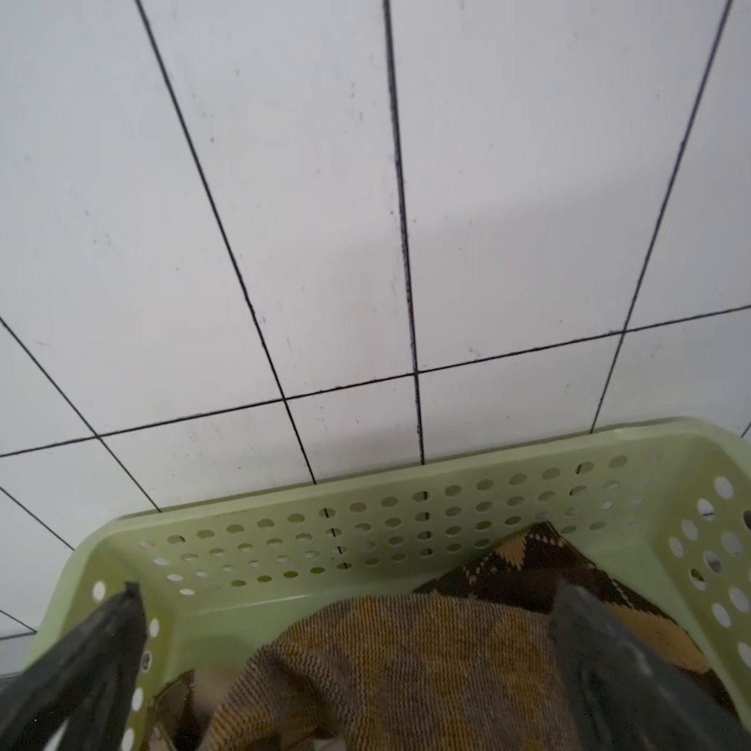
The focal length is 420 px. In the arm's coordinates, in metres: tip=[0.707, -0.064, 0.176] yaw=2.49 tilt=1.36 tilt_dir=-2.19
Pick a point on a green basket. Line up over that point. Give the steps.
Green basket: at (672, 504)
Going straight down, the gripper lands at: (378, 712)
Gap right in the image ≈ 0.145 m
Gap up in the image ≈ 0.082 m
Image right, in the arm's axes = (cos(yaw), sin(yaw)) = (cos(2.49), sin(2.49)) = (-0.795, 0.606)
Image up, in the arm's axes = (-sin(yaw), cos(yaw)) = (-0.606, -0.795)
Move = gap right × image right + gap up × image up = 0.145 × (-0.795, 0.606) + 0.082 × (-0.606, -0.795) = (-0.165, 0.023) m
Goal = tip + move = (0.707, -0.064) + (-0.165, 0.023) = (0.542, -0.041) m
Distance to move = √((-0.165)² + 0.023²) = 0.167 m
Already lined up (within 0.02 m)? 0.167 ≥ 0.02, so no
